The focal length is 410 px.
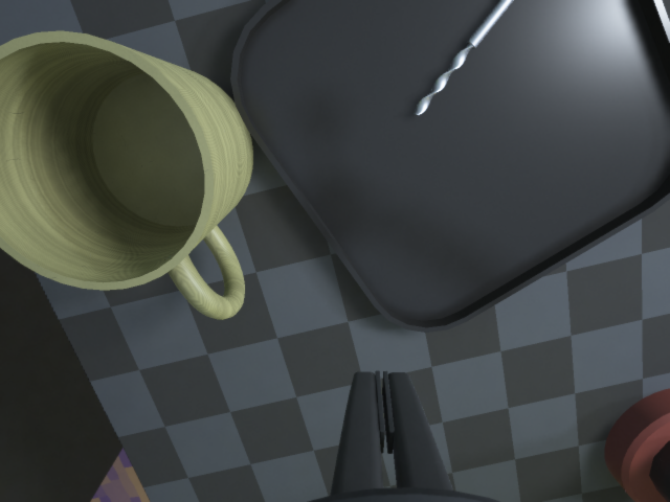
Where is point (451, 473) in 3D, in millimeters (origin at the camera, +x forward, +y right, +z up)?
(290, 82, -157)

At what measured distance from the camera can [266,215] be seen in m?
0.229

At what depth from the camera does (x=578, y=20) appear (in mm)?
201

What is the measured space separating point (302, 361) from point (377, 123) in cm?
14.9

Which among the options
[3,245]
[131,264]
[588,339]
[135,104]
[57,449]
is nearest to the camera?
[3,245]

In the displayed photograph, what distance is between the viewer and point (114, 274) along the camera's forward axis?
15.6 cm

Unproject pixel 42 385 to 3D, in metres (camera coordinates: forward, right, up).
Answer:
(0.537, -0.382, -0.176)

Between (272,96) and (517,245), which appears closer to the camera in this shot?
(272,96)

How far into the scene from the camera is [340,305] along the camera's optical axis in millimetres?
248

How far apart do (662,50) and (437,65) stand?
111mm

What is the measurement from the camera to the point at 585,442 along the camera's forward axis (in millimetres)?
285

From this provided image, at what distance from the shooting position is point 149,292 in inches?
9.49

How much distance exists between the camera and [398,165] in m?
0.220

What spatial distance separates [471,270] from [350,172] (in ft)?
0.300

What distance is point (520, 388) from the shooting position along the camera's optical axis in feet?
0.885

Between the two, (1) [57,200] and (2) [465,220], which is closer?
(1) [57,200]

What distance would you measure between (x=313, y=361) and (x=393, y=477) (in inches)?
4.31
